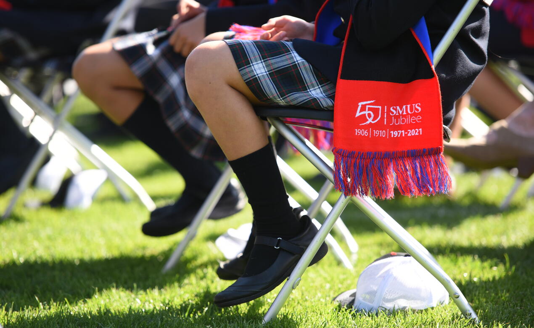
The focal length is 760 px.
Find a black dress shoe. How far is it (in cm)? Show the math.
Pixel: (275, 270)
Opposite edges: (218, 306), (316, 230)
Size in the image = √((316 - 218)² + (306 - 230)²) = 124 px
Actual size ≈ 24.4 cm
Depth = focal length × actual size / size in the image = 760 × 24.4 / 124 = 149.5 cm
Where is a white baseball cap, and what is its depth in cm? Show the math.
Pixel: (394, 286)
Opposite edges: (334, 299), (440, 283)
Size in the image = √((440 - 334)² + (299 - 283)²) = 107 px
Actual size ≈ 22.2 cm
Depth = focal length × actual size / size in the image = 760 × 22.2 / 107 = 157.7 cm
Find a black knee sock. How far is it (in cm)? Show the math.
Pixel: (265, 205)
Opposite edges: (260, 149), (269, 265)
Size in the image = √((269 - 260)² + (265 - 149)²) = 116 px
Actual size ≈ 23.2 cm
Depth = focal length × actual size / size in the image = 760 × 23.2 / 116 = 152.0 cm
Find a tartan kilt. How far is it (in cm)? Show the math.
Pixel: (168, 90)
Opposite edges: (134, 34), (211, 160)
Size in the image = √((211 - 134)² + (160 - 34)²) = 148 px
Actual size ≈ 36.5 cm
Depth = focal length × actual size / size in the image = 760 × 36.5 / 148 = 187.4 cm
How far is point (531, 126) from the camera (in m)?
2.06
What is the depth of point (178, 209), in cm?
195.5
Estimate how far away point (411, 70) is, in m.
1.42
